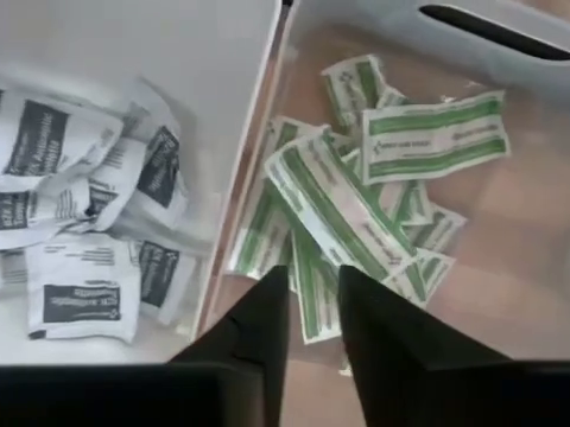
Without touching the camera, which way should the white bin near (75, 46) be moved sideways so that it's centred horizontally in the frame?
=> right
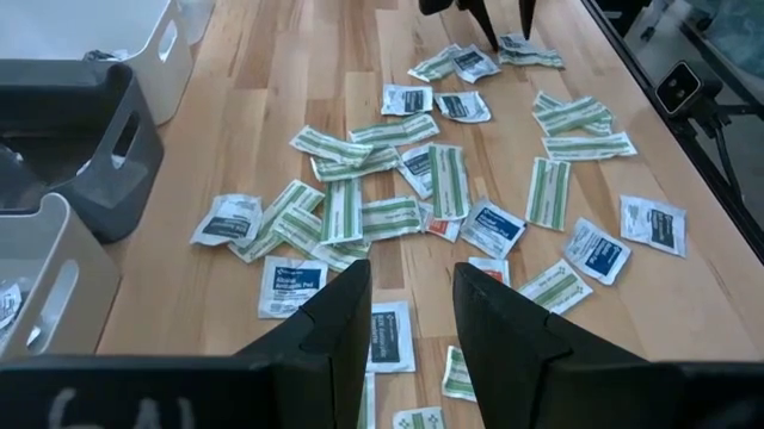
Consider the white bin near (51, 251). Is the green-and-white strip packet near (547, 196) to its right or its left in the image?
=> right
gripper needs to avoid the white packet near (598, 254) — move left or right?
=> left
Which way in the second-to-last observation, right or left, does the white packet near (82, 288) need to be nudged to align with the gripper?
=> right
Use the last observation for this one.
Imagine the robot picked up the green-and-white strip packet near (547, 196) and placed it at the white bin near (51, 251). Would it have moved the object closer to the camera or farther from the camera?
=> closer
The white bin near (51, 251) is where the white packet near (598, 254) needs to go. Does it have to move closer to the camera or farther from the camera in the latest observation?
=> closer
